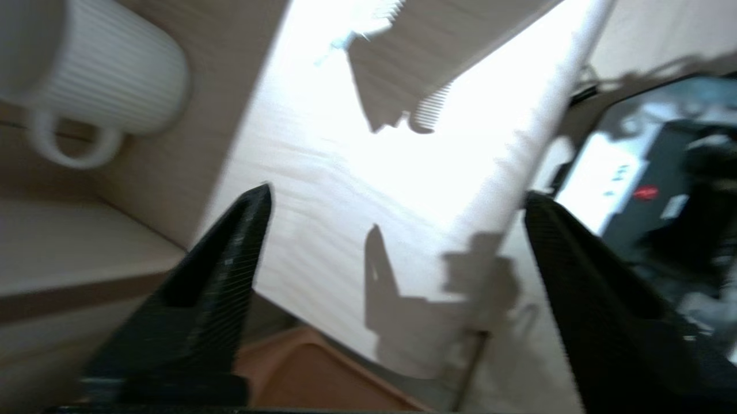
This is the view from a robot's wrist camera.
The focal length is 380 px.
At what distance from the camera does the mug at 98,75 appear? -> The camera is 243 mm from the mug at 98,75.
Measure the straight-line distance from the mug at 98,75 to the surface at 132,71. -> 24 mm
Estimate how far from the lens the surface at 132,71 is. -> 263 mm, roughly.
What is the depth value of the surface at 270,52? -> The camera is 290 mm from the surface at 270,52.
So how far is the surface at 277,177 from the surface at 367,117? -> Somewhere around 82 mm.
